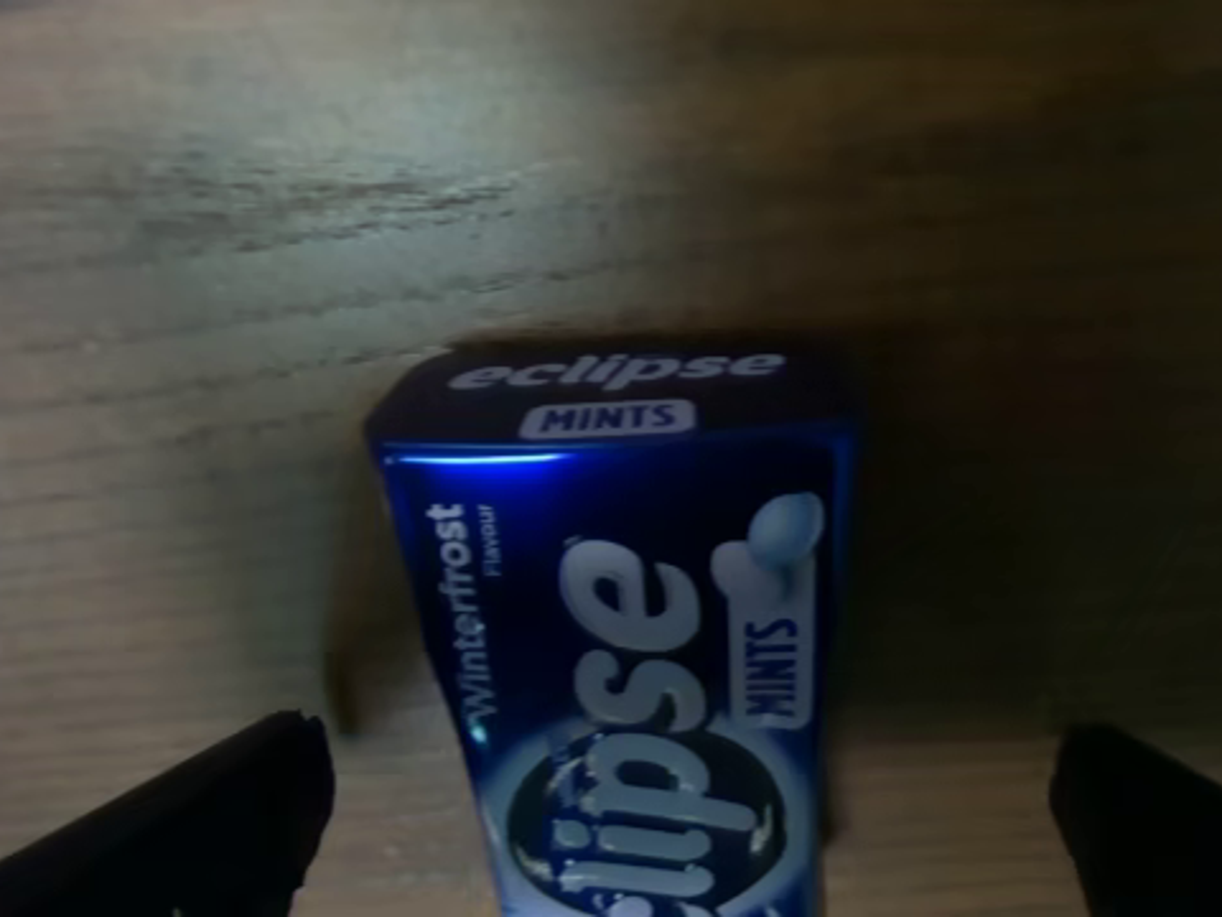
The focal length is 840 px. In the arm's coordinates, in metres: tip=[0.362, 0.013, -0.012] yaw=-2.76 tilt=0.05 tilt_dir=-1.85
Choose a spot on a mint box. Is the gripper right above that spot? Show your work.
Mint box: at (614, 638)
Spot straight below the gripper: (703, 722)
Offset right in the image ≈ -0.009 m
Offset up in the image ≈ 0.027 m
Image right, in the arm's axes = (cos(yaw), sin(yaw)) = (cos(-2.76), sin(-2.76)) = (-0.928, -0.372)
Image up, in the arm's axes = (-sin(yaw), cos(yaw)) = (0.372, -0.928)
Move = offset right × image right + offset up × image up = -0.009 × (-0.928, -0.372) + 0.027 × (0.372, -0.928) = (0.018, -0.022) m
New position = tip + move = (0.362, 0.013) + (0.018, -0.022) = (0.380, -0.009) m
Distance to move = √(0.018² + (-0.022)²) = 0.028 m
Lined up (within 0.02 m)? 0.028 ≥ 0.02, so no
